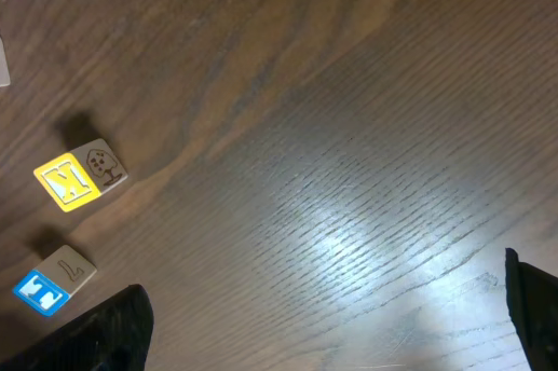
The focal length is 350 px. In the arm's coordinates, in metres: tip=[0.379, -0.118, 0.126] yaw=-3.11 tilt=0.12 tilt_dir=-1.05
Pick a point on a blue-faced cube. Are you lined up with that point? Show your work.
Blue-faced cube: at (55, 279)
Spot straight below the gripper: (330, 161)
Error right in the image: about -0.186 m
Error up in the image: about -0.079 m
Image right, in the arm's axes = (cos(yaw), sin(yaw)) = (cos(-3.11), sin(-3.11)) = (-1.000, -0.032)
Image up, in the arm's axes = (-sin(yaw), cos(yaw)) = (0.032, -1.000)
Move = error right * image right + error up * image up = -0.186 * (-1.000, -0.032) + (-0.079) * (0.032, -1.000) = (0.183, 0.085) m
Target = tip + move = (0.379, -0.118) + (0.183, 0.085) = (0.562, -0.033) m
Distance to move = sqrt(0.183^2 + 0.085^2) = 0.202 m
Lined up (within 0.02 m)? 0.202 >= 0.02, so no
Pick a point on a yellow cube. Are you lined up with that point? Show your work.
Yellow cube: at (63, 176)
Spot straight below the gripper: (330, 161)
Error right in the image: about -0.155 m
Error up in the image: about -0.002 m
Image right, in the arm's axes = (cos(yaw), sin(yaw)) = (cos(-3.11), sin(-3.11)) = (-1.000, -0.032)
Image up, in the arm's axes = (-sin(yaw), cos(yaw)) = (0.032, -1.000)
Move = error right * image right + error up * image up = -0.155 * (-1.000, -0.032) + (-0.002) * (0.032, -1.000) = (0.155, 0.007) m
Target = tip + move = (0.379, -0.118) + (0.155, 0.007) = (0.534, -0.111) m
Distance to move = sqrt(0.155^2 + 0.007^2) = 0.155 m
Lined up (within 0.02 m)? 0.155 >= 0.02, so no
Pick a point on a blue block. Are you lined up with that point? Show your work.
Blue block: at (36, 290)
Spot straight below the gripper: (330, 161)
Error right in the image: about -0.199 m
Error up in the image: about -0.087 m
Image right, in the arm's axes = (cos(yaw), sin(yaw)) = (cos(-3.11), sin(-3.11)) = (-1.000, -0.032)
Image up, in the arm's axes = (-sin(yaw), cos(yaw)) = (0.032, -1.000)
Move = error right * image right + error up * image up = -0.199 * (-1.000, -0.032) + (-0.087) * (0.032, -1.000) = (0.196, 0.093) m
Target = tip + move = (0.379, -0.118) + (0.196, 0.093) = (0.575, -0.025) m
Distance to move = sqrt(0.196^2 + 0.093^2) = 0.217 m
Lined up (within 0.02 m)? 0.217 >= 0.02, so no
